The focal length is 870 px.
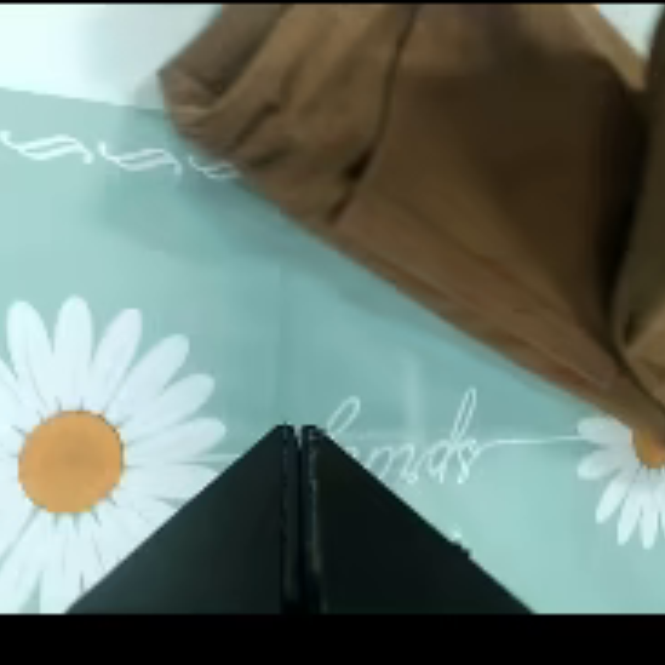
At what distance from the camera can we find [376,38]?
0.377m

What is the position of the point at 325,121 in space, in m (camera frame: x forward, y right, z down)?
(0.365, -0.003, -0.088)

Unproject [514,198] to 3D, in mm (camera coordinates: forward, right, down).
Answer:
(411, 85, -63)

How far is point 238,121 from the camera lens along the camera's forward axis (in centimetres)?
34.4

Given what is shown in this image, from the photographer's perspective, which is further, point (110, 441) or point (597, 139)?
point (597, 139)

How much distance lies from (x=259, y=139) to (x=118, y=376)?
0.109 m

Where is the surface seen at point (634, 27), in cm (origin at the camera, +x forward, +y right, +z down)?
(45.8, 15.7, -15.9)

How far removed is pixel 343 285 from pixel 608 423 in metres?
0.177

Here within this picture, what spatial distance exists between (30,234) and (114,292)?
0.036m

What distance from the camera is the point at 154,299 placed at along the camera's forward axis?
0.328 meters

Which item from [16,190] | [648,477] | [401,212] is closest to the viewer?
[16,190]

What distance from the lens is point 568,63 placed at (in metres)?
0.427

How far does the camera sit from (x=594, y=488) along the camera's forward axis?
1.484 feet

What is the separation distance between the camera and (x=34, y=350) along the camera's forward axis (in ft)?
0.998

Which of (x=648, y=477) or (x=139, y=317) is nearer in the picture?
(x=139, y=317)

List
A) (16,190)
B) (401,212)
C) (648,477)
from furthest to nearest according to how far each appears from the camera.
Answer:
(648,477)
(401,212)
(16,190)

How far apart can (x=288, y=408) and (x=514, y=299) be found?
0.126 metres

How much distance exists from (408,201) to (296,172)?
0.055 metres

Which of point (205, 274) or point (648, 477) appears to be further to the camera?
point (648, 477)

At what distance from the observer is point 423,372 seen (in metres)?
0.394

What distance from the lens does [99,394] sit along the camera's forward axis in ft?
1.039

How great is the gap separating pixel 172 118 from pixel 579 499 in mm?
276

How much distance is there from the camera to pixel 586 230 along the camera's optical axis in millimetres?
432
